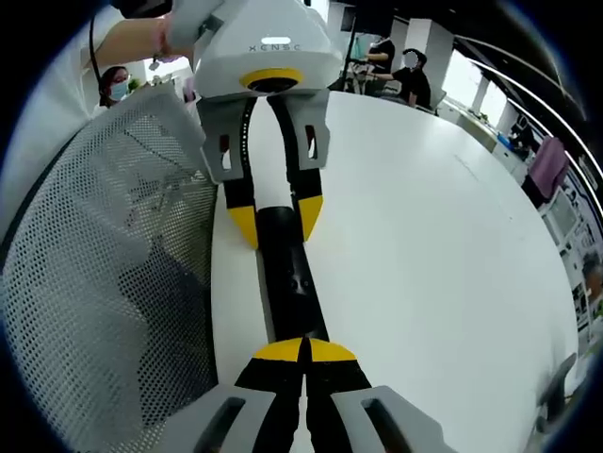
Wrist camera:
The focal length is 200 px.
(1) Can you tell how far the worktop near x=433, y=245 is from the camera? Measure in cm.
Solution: About 20.7cm
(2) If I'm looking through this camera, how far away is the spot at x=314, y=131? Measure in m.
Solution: About 0.137m
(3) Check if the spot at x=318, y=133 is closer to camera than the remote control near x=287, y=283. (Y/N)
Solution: Y
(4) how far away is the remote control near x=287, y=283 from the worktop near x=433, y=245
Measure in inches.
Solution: About 7.2in
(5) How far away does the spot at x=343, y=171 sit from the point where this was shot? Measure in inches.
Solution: About 10.6in
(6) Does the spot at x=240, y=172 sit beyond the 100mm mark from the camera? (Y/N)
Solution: Y
